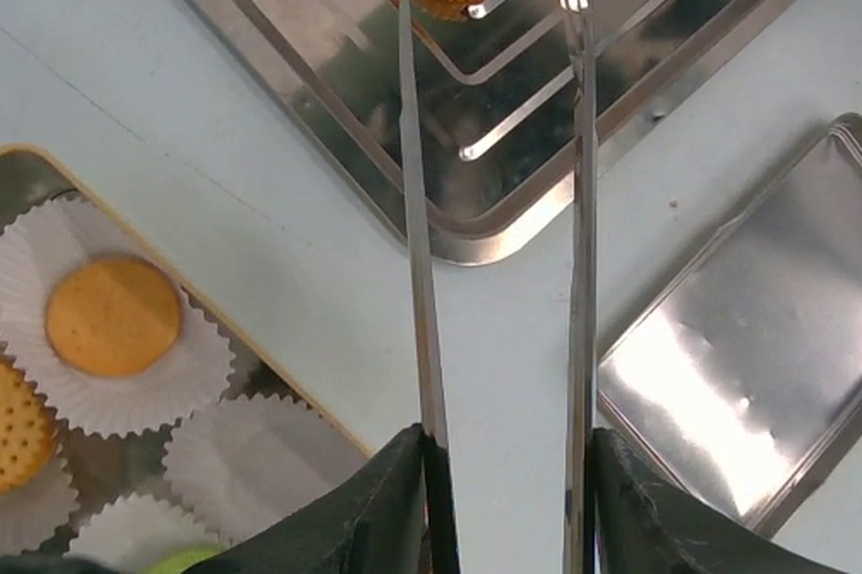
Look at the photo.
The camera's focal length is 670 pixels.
Q1. Would a gripper starting at the left edge of the image have more or less risk of hitting the round orange cookie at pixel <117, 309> than one at the right edge? Return JSON.
A1. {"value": "more"}

Q2. To push the round orange cookie toward the gripper, which side of it should your hand go on, right or left, as seen from the camera? Return JSON.
A2. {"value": "left"}

Q3. Sweeping your eyes across from the right edge, would the steel tray at pixel <802, 317> be seen after or before the midpoint? Return JSON.
A3. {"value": "before"}

